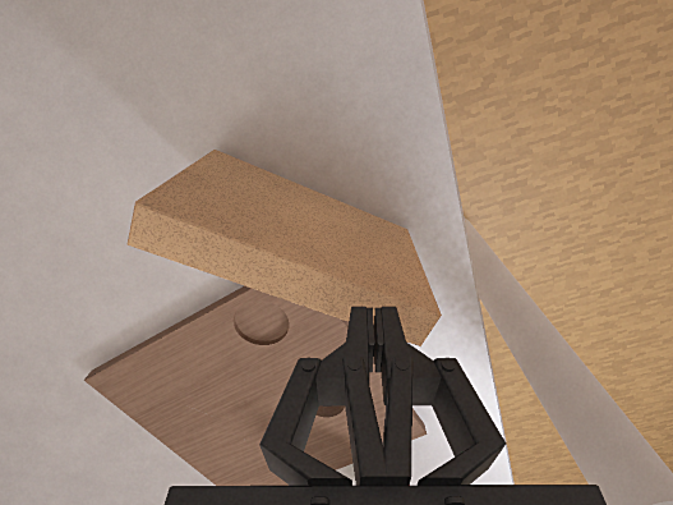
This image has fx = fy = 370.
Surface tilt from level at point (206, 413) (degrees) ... 0°
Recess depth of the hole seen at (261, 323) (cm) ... 0.5 cm
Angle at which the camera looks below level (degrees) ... 63°
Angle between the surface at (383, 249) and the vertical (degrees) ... 0°
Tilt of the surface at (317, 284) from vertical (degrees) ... 90°
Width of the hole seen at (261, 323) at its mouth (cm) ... 4.3 cm
